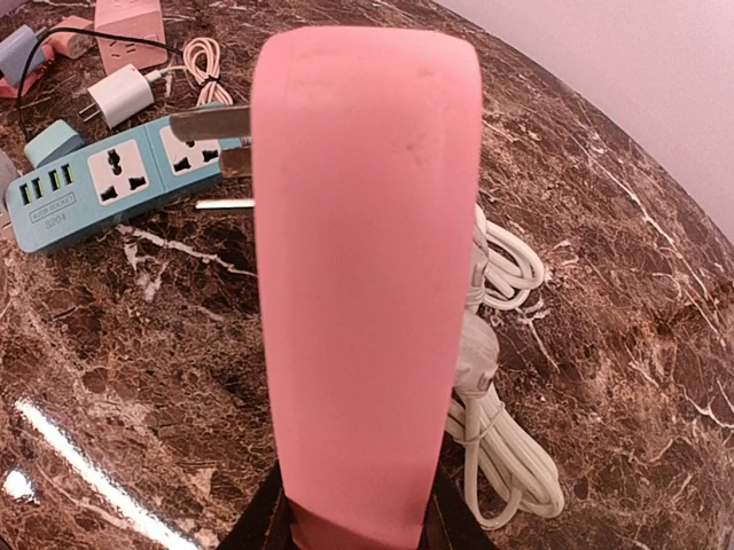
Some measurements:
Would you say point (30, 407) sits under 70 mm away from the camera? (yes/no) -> no
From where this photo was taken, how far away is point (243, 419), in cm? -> 20 cm, roughly.
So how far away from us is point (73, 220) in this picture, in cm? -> Looks like 19 cm.
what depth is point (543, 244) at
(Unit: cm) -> 30 cm, roughly.
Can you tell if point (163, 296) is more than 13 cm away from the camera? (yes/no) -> yes
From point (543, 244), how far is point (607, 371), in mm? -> I get 120 mm.
